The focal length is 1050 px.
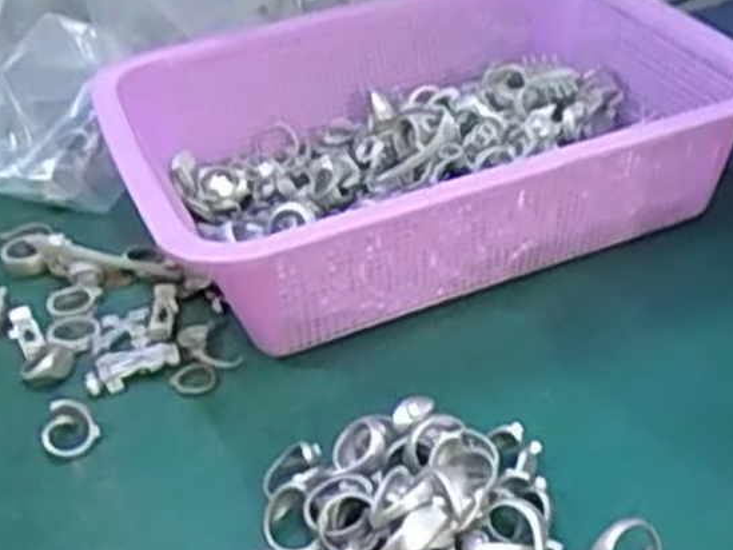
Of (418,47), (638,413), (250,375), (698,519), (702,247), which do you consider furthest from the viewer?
(418,47)

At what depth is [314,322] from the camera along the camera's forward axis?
0.470 meters

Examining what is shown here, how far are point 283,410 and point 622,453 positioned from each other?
5.65 inches

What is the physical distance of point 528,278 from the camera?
512 mm

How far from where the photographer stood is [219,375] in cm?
47.8

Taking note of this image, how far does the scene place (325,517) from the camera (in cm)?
38.1

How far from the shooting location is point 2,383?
495 millimetres

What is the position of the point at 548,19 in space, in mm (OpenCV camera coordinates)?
(115, -163, 662)

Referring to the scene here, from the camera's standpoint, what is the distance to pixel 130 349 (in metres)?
0.498

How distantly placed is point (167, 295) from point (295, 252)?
0.129 meters

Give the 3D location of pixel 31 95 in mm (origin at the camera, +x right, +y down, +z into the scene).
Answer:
(-191, -103, 628)

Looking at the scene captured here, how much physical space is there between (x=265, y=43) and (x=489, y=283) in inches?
7.76

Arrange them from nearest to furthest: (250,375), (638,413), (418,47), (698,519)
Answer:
(698,519), (638,413), (250,375), (418,47)

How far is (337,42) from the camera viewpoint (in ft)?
2.011

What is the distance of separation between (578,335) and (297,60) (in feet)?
0.787

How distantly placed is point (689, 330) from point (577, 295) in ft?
0.188

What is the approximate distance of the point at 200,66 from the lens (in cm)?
57.6

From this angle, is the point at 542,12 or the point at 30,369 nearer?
the point at 30,369

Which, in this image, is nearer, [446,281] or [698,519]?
[698,519]

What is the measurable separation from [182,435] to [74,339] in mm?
91

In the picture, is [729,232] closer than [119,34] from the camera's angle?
Yes

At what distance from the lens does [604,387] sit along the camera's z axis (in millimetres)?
445

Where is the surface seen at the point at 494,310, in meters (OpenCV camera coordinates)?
(0.061, 0.017, 0.497)
